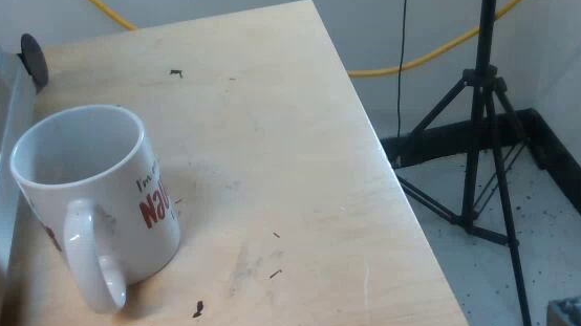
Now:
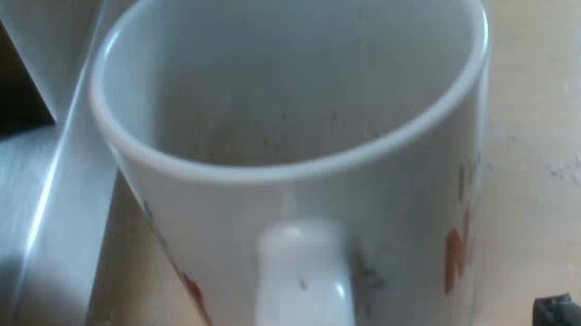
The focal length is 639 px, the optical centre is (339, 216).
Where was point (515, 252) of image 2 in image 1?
[204, 220]
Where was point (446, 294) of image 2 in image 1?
[149, 228]
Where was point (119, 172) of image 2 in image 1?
[19, 200]
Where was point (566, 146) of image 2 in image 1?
[237, 174]
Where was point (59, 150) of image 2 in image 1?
out of view
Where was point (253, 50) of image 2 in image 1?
[72, 144]
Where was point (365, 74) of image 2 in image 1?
[119, 150]
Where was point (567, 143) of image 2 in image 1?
[237, 172]
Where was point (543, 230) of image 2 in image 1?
[218, 210]
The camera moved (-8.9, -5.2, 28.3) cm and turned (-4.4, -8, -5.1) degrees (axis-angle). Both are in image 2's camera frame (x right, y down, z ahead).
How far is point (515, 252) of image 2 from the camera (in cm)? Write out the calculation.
Match in image 1: (204, 220)
Lens distortion: small
Corrected for the turn = (204, 220) rotated by (4.4, 8, 5.1) degrees = (297, 163)
Parallax in x = 297 - 515 = -218 px
Pixels from centre = 297 - 339 = -42 px
Depth = (focal length * move right - pixels from centre * move ahead) / parallax = (639 * (-8.9) - (-42) * 28.3) / (-218) = (-5687.1 - (-1188.6)) / (-218) = -4498.5 / (-218) = 20.6 cm
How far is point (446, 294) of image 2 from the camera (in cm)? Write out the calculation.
Match in image 1: (149, 228)
Lens distortion: small
Corrected for the turn = (149, 228) rotated by (4.4, 8, 5.1) degrees = (244, 167)
Parallax in x = 244 - 446 = -202 px
Pixels from centre = 244 - 339 = -95 px
Depth = (focal length * move right - pixels from centre * move ahead) / parallax = (639 * (-8.9) - (-95) * 28.3) / (-202) = (-5687.1 - (-2688.5)) / (-202) = -2998.6 / (-202) = 14.8 cm
